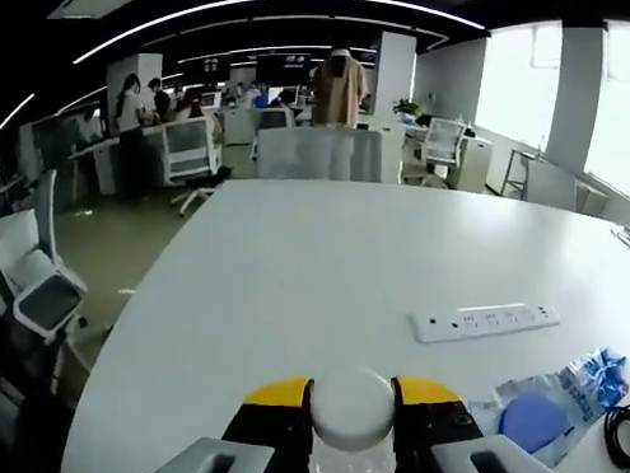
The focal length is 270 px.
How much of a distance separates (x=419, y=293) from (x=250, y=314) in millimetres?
254

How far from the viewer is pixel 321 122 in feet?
7.799

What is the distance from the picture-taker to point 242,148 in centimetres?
474.1

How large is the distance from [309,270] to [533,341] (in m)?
0.380

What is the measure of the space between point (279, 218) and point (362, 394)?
1.764 ft

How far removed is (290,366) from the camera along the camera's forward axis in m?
0.279

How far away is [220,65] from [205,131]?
1380 millimetres

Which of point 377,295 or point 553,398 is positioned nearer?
point 553,398

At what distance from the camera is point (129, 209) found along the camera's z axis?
104.97 inches

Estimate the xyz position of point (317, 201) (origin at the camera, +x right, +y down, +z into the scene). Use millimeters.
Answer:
(6, -89, 684)

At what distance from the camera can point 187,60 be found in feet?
8.932

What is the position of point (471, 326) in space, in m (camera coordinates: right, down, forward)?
(0.219, 0.125, 0.318)

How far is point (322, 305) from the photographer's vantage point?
0.366 m

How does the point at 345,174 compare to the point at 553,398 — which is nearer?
the point at 553,398

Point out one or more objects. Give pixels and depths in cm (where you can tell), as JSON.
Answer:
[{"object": "crinkled blue plastic bag", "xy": [558, 397], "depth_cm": 18.3}, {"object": "small clear bottle", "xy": [351, 448]}, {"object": "white table", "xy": [320, 276], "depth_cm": 42.3}, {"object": "coiled black cable", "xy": [626, 420]}, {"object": "long white power strip", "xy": [485, 322], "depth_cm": 32.2}]

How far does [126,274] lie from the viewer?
5.454 feet

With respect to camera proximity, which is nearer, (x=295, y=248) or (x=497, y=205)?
(x=295, y=248)

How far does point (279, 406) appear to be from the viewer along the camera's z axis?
3.12 inches
